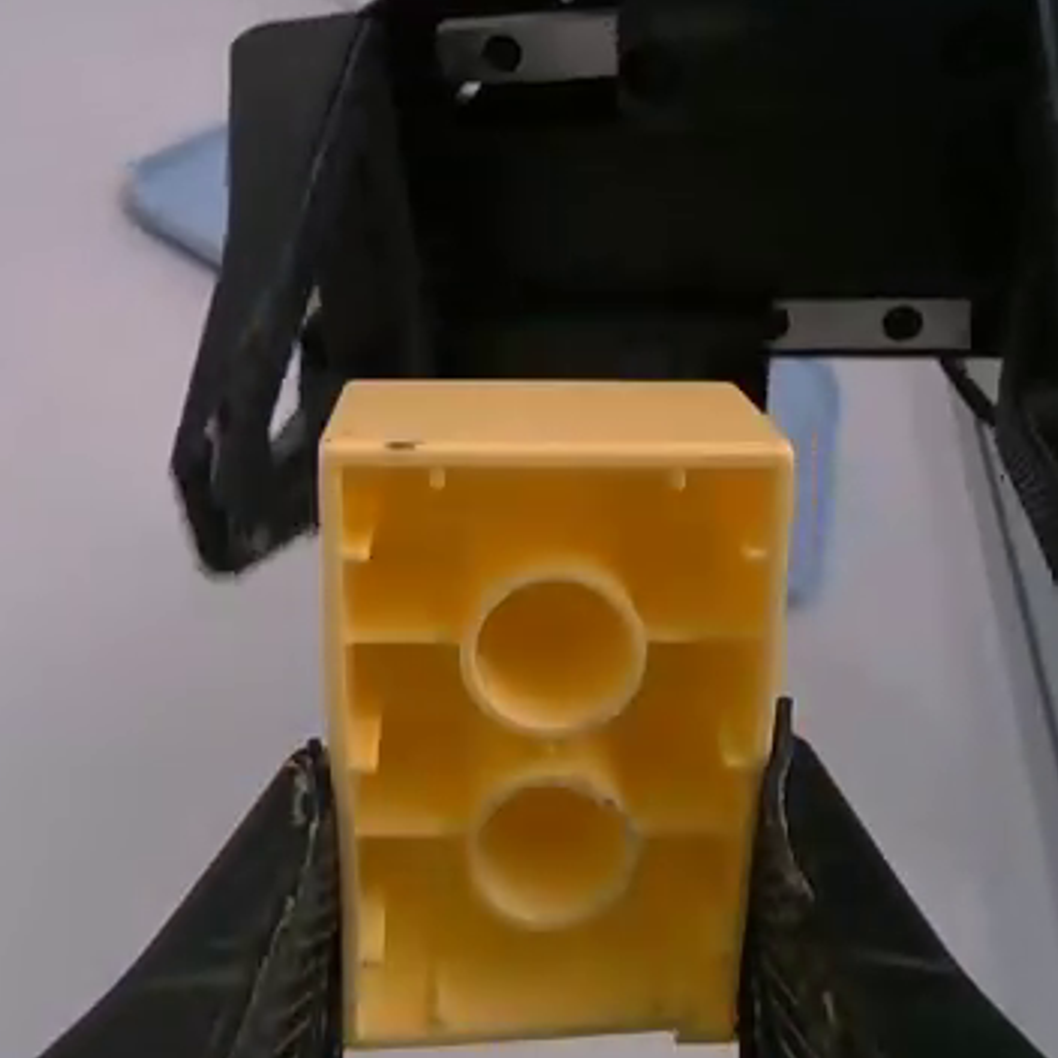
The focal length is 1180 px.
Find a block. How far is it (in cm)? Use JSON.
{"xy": [551, 557], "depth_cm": 8.1}
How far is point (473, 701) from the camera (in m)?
0.082
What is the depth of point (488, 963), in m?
0.084
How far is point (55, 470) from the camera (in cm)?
40.1
